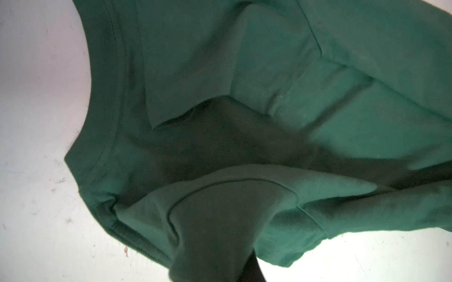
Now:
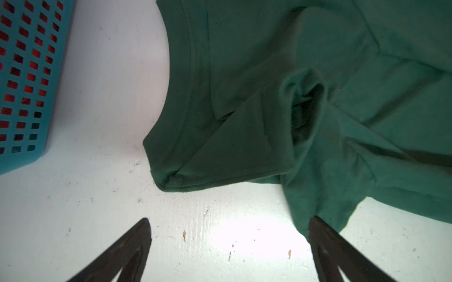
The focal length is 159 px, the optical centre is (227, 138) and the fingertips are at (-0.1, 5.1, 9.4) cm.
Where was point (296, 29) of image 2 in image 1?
[239, 29]
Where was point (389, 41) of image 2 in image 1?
[331, 46]
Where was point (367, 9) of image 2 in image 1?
[311, 11]
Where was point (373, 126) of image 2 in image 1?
[313, 132]
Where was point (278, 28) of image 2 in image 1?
[220, 26]
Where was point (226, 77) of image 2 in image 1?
[163, 80]
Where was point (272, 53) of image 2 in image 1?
[213, 53]
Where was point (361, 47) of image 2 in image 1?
[305, 51]
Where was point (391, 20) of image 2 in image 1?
[333, 25]
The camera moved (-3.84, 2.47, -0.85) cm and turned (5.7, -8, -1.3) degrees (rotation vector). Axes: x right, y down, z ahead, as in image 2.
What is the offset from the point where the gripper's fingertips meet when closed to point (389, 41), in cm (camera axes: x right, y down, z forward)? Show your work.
In image 1: (331, 46)
Lens distortion: small
Corrected for the turn = (331, 46) rotated by (-5.7, 8, 1.3) degrees = (361, 60)
Parallax in x = 361 - 389 = -28 px
Pixels from centre = 361 - 227 = 134 px
Depth = (focal length · move right - pixels from centre · move ahead) / parallax = (159 · (-3.84) - 134 · (-0.85)) / (-28) = (-610.56 - (-113.9)) / (-28) = -496.66 / (-28) = 17.7 cm
Right of the camera ≈ 18.2 cm
Down from the camera ≈ -10.2 cm
From the fingertips = (right, down, depth) - fingertips = (18.2, -10.2, 17.7) - (-0.1, 5.1, 9.4) = (18.3, -15.3, 8.3) cm
Between the fingers? no
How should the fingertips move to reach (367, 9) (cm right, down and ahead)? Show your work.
In image 1: (311, 11)
Lens distortion: small
Corrected for the turn = (311, 11) rotated by (-5.7, 8, 1.3) degrees = (337, 28)
Parallax in x = 337 - 367 = -30 px
Pixels from centre = 337 - 227 = 110 px
Depth = (focal length · move right - pixels from centre · move ahead) / parallax = (159 · (-3.84) - 110 · (-0.85)) / (-30) = (-610.56 - (-93.5)) / (-30) = -517.06 / (-30) = 17.2 cm
Right of the camera ≈ 15.3 cm
Down from the camera ≈ -13.1 cm
From the fingertips = (right, down, depth) - fingertips = (15.3, -13.1, 17.2) - (-0.1, 5.1, 9.4) = (15.4, -18.2, 7.8) cm
Between the fingers? no
